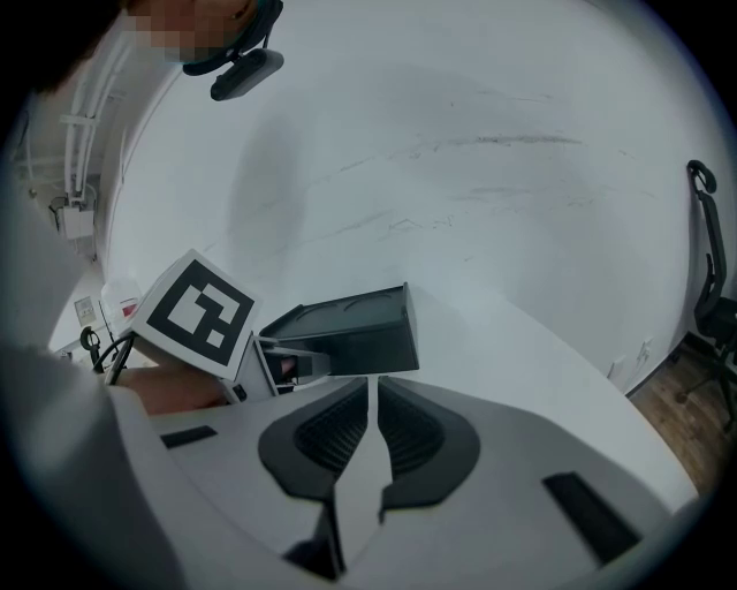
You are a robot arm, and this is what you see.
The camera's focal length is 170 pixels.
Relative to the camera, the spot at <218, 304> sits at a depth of 0.09 m.
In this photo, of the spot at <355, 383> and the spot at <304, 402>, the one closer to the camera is the spot at <304, 402>.
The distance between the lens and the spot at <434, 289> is 0.30 m.
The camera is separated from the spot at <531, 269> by 0.26 m.
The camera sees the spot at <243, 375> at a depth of 0.09 m.
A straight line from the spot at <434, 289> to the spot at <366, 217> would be 0.18 m long.
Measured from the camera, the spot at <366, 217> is 0.29 m away.
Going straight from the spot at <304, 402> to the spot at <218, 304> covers 0.08 m.
